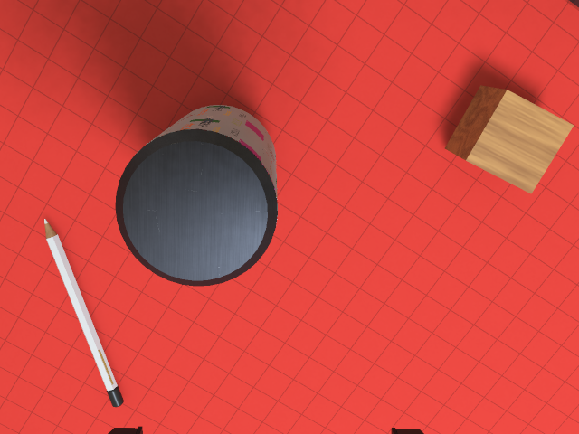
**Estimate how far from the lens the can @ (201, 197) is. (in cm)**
24.0 centimetres.

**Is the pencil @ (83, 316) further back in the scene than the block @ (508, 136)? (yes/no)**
Yes.

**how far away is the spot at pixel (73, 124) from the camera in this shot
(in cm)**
35.1 centimetres.

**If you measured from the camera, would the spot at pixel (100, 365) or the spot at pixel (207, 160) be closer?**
The spot at pixel (207, 160).

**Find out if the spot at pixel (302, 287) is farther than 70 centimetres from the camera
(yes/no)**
No.

